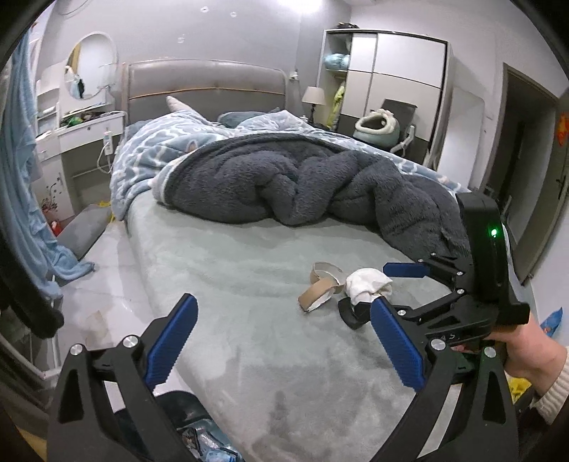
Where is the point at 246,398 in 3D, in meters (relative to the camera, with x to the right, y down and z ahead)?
(-0.039, 0.178, 0.187)

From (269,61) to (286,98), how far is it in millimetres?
454

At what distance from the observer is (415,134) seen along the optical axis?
1.623 m

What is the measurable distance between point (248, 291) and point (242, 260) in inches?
2.59

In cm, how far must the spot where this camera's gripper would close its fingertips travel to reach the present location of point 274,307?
16.8

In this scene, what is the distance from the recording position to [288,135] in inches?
21.31

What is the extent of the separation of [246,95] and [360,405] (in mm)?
2010

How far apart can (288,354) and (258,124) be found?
5.001 feet

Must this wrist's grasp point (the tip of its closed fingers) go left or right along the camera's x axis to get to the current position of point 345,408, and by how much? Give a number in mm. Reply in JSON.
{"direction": "right", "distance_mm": 67}

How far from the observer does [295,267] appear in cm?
35.7

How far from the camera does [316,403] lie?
17.8 centimetres

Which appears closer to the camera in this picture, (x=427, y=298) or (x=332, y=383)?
(x=332, y=383)

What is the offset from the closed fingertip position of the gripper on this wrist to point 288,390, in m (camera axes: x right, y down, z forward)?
(0.007, 0.132, 0.062)

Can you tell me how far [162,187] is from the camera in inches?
16.75

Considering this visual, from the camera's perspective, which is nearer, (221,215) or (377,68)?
(221,215)

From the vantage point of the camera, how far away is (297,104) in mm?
2057

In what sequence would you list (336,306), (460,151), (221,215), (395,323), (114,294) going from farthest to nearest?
(460,151) → (114,294) → (221,215) → (336,306) → (395,323)

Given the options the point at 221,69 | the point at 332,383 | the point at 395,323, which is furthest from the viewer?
the point at 221,69

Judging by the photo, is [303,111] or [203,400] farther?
[303,111]

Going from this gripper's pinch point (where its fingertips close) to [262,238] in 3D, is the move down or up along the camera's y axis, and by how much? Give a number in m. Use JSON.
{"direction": "up", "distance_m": 0.028}

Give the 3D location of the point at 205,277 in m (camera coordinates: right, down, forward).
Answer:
(-0.120, 0.065, 0.320)

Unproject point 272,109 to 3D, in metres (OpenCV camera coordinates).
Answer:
(-0.100, -1.169, 1.798)

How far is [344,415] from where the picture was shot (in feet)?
0.540

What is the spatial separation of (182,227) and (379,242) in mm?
427

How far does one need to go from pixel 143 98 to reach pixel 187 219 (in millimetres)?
1305

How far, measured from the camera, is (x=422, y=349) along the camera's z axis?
0.213ft

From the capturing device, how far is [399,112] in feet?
5.157
